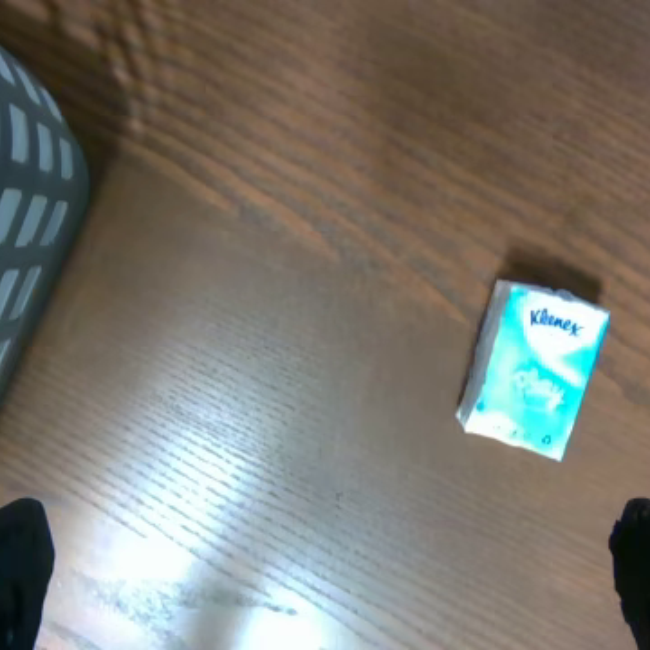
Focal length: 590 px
<question>Robot gripper fingers open to 10 cm: is the teal Kleenex tissue pack located at (544, 327) narrow enough to fit between them?
A. Yes
B. No</question>
<answer>A</answer>
<question>Move the teal Kleenex tissue pack located at (544, 327), not the camera: which way, horizontally, gets it centred in the image?
A. left
B. right</question>
<answer>A</answer>
